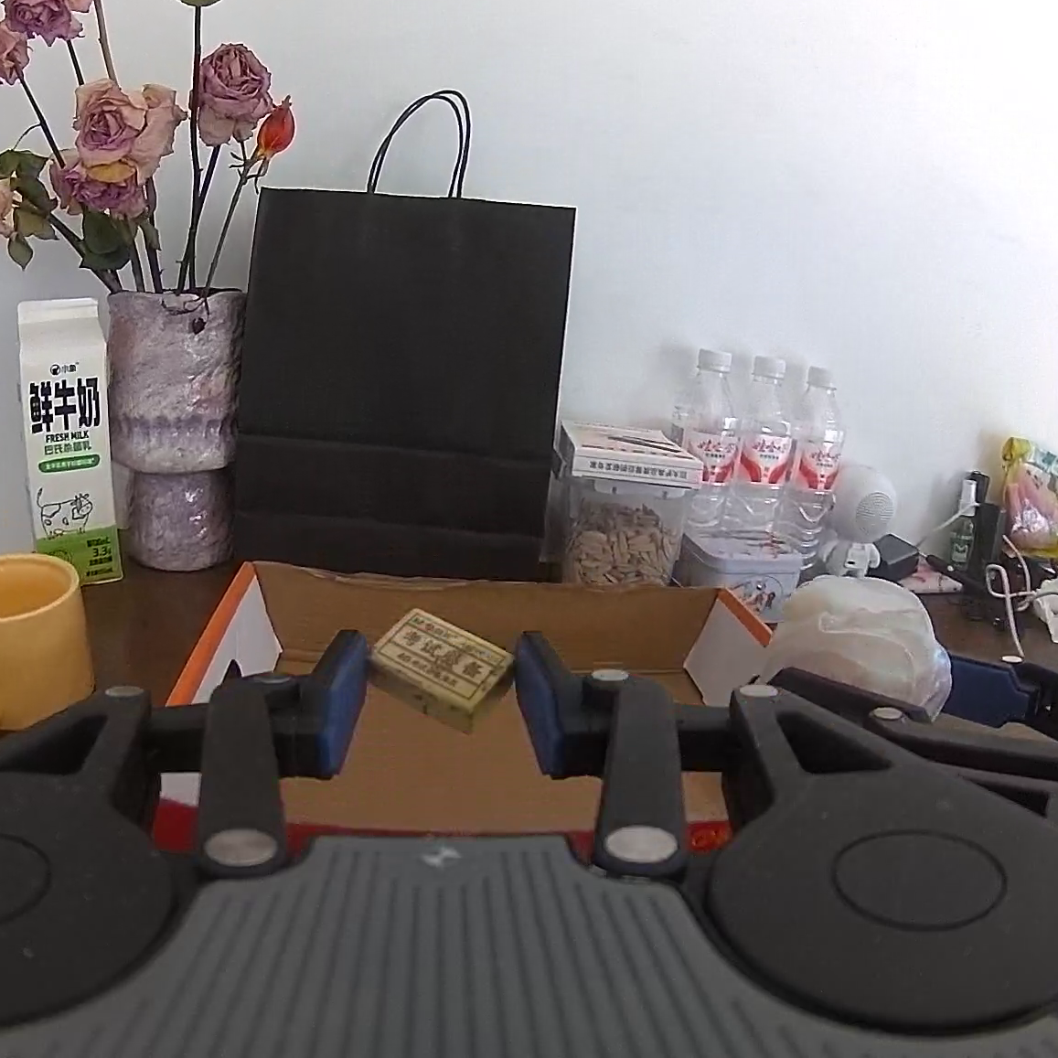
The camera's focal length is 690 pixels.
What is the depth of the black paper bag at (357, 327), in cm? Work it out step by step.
Real size ~ 24.5 cm
Opposite edges: (246, 317), (561, 346)
Apparent size = sqrt((561 - 246)**2 + (346 - 317)**2) = 316 px
Distance = focal length * real size / apparent size = 690 * 24.5 / 316 = 53.5 cm
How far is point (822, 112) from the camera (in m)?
0.557
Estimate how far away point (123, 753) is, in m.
0.076
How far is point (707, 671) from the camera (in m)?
0.432
